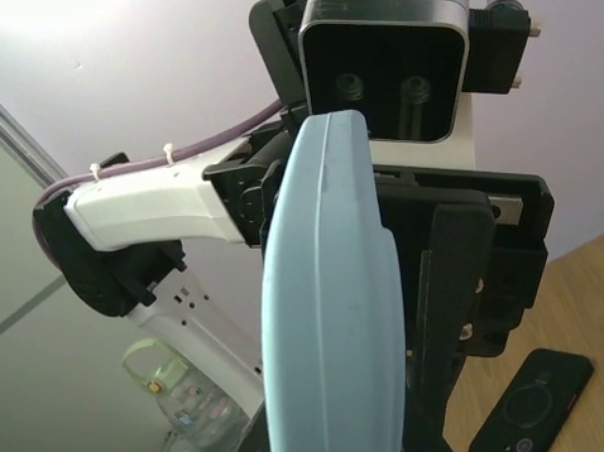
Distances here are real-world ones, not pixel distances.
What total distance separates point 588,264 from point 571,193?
118 millimetres

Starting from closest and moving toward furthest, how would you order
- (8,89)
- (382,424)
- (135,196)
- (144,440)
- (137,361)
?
1. (382,424)
2. (135,196)
3. (8,89)
4. (137,361)
5. (144,440)

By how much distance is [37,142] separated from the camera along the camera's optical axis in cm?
77.9

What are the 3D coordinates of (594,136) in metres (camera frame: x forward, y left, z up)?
(0.644, -0.397, 0.121)

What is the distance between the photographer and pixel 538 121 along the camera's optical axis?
0.649m

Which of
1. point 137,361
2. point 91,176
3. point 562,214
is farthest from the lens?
point 137,361

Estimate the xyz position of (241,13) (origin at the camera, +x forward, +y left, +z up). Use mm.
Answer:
(655, 77, 277)

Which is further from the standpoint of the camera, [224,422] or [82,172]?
[224,422]

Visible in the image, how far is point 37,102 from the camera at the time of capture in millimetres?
754

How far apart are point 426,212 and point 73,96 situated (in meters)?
0.715

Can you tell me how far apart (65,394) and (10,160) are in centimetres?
49.7

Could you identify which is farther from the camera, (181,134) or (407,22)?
(181,134)

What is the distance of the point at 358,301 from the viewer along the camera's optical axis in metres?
0.055

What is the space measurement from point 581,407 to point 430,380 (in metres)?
0.425

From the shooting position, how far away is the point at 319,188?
67mm

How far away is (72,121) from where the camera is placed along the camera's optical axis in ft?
2.486

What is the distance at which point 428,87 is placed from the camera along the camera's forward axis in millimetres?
133

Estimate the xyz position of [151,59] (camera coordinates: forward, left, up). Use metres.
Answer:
(0.700, 0.207, 0.228)

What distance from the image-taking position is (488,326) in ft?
0.593

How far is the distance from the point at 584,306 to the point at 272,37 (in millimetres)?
513

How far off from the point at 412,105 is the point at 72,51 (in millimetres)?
704

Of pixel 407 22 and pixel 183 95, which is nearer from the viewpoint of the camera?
pixel 407 22

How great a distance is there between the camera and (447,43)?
4.76 inches
